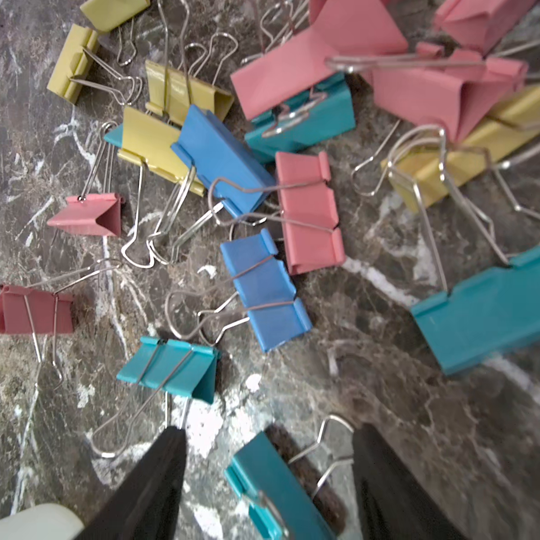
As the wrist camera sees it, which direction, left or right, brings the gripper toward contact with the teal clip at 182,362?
left

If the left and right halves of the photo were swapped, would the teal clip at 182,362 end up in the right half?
yes

